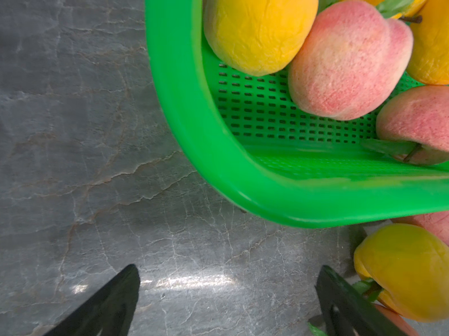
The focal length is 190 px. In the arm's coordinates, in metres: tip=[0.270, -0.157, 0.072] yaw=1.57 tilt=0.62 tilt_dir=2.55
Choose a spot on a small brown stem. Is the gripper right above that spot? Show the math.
Small brown stem: at (417, 149)
Where the gripper would land: (196, 237)
Gap right in the picture ≈ 0.203 m
Gap up in the picture ≈ 0.069 m
Picture right, in the arm's axes = (cos(yaw), sin(yaw)) = (cos(1.57), sin(1.57)) = (0.001, 1.000)
Picture up, in the arm's axes = (-sin(yaw), cos(yaw)) = (-1.000, 0.001)
Move = gap right × picture right + gap up × picture up = 0.203 × (0.001, 1.000) + 0.069 × (-1.000, 0.001) = (-0.069, 0.203) m
New position = tip + move = (0.270, -0.157) + (-0.069, 0.203) = (0.201, 0.046) m
Length of the move = √((-0.069)² + 0.203²) = 0.214 m
Lined up (within 0.02 m)? 0.214 ≥ 0.02, so no
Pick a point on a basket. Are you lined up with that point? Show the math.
Basket: at (208, 99)
Where the gripper would land: (196, 237)
Gap right in the picture ≈ -0.018 m, after correcting for the viewing angle (in raw pixels, the point is right of the landing spot)
Gap up in the picture ≈ 0.070 m
Picture right, in the arm's axes = (cos(yaw), sin(yaw)) = (cos(1.57), sin(1.57)) = (0.001, 1.000)
Picture up, in the arm's axes = (-sin(yaw), cos(yaw)) = (-1.000, 0.001)
Move = gap right × picture right + gap up × picture up = -0.018 × (0.001, 1.000) + 0.070 × (-1.000, 0.001) = (-0.070, -0.018) m
New position = tip + move = (0.270, -0.157) + (-0.070, -0.018) = (0.200, -0.175) m
Length of the move = √((-0.070)² + (-0.018)²) = 0.072 m
Lined up (within 0.02 m)? 0.072 ≥ 0.02, so no
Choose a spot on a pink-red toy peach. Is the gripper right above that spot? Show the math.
Pink-red toy peach: at (348, 64)
Where the gripper would land: (196, 237)
Gap right in the picture ≈ 0.080 m
Gap up in the picture ≈ 0.112 m
Picture right, in the arm's axes = (cos(yaw), sin(yaw)) = (cos(1.57), sin(1.57)) = (0.001, 1.000)
Picture up, in the arm's axes = (-sin(yaw), cos(yaw)) = (-1.000, 0.001)
Move = gap right × picture right + gap up × picture up = 0.080 × (0.001, 1.000) + 0.112 × (-1.000, 0.001) = (-0.112, 0.080) m
New position = tip + move = (0.270, -0.157) + (-0.112, 0.080) = (0.158, -0.077) m
Length of the move = √((-0.112)² + 0.080²) = 0.138 m
Lined up (within 0.02 m)? 0.138 ≥ 0.02, so no
